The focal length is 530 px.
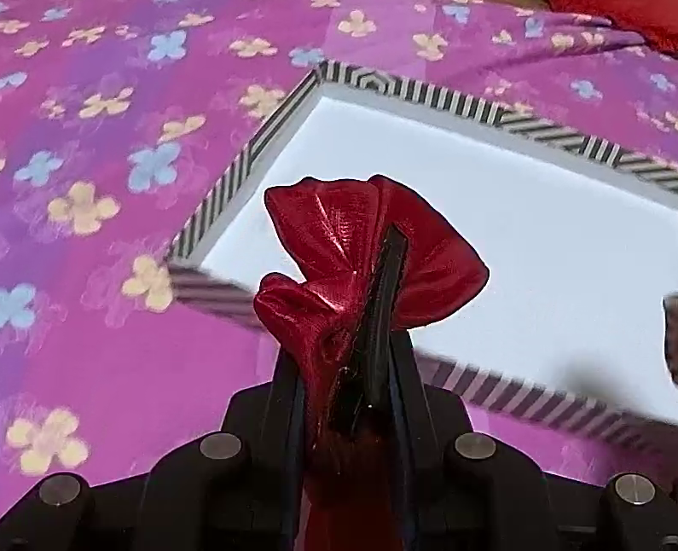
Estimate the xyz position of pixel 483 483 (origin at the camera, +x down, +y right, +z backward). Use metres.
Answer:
(0.032, 0.022, -0.073)

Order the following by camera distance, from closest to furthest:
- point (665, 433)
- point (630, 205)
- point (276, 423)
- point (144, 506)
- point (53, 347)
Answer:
point (144, 506), point (276, 423), point (665, 433), point (53, 347), point (630, 205)

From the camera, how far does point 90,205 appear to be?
1.038 feet

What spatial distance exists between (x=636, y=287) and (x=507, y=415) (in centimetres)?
14.4

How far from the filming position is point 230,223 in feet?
1.05

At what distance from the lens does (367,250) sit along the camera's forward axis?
0.13 meters

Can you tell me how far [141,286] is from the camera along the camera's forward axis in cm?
28.8

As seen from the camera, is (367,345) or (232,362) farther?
(232,362)

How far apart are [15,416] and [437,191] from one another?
11.70 inches

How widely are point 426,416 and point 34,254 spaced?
0.29m

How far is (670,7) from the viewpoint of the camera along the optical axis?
60.9 centimetres

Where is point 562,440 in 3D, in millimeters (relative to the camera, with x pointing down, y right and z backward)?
(88, 116, -249)

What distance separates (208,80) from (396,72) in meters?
0.17

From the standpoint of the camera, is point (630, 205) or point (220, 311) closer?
point (220, 311)

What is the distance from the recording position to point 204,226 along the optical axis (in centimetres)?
28.9

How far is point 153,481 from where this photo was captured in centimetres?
7.2

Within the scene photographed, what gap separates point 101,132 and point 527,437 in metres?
0.36

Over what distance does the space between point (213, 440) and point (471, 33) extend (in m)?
0.55

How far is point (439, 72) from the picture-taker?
43.4 cm

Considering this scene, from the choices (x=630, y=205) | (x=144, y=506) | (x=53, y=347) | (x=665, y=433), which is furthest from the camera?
(x=630, y=205)

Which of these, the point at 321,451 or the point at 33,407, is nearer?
the point at 321,451

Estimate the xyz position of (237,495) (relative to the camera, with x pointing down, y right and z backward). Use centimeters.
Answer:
(3.4, -1.6, -7.5)

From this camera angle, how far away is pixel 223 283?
0.826 ft
